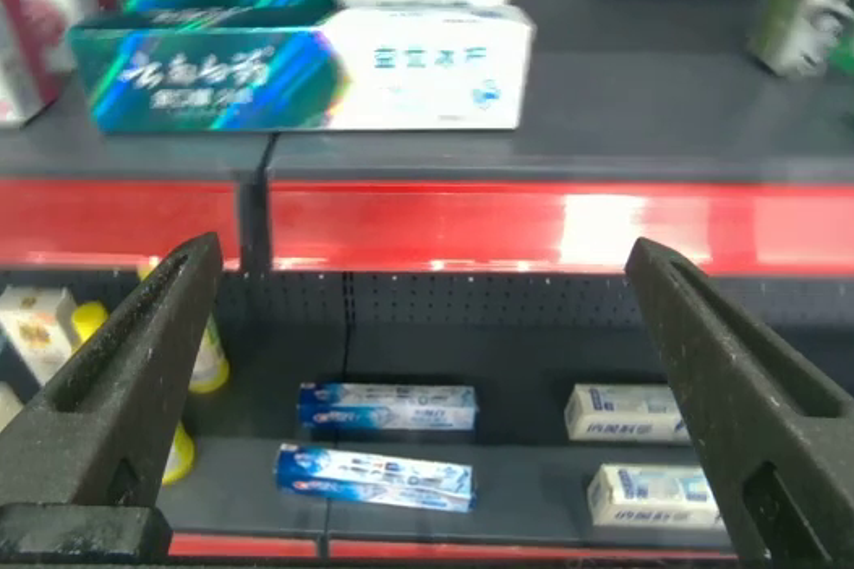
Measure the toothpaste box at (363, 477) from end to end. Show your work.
Real span ~ 19.9 cm
Endpoints: (276, 467), (472, 490)
Span in the image = sqrt((472 - 276)**2 + (490 - 467)**2) = 197 px
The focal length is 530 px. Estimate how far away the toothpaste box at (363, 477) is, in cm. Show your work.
Depth = focal length * real span / span in the image = 530 * 19.9 / 197 = 53.5 cm
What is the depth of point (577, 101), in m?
0.289
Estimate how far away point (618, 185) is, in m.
0.234
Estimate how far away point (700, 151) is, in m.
0.247
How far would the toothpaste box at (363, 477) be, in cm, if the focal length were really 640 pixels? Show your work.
Depth = focal length * real span / span in the image = 640 * 19.9 / 197 = 64.6 cm
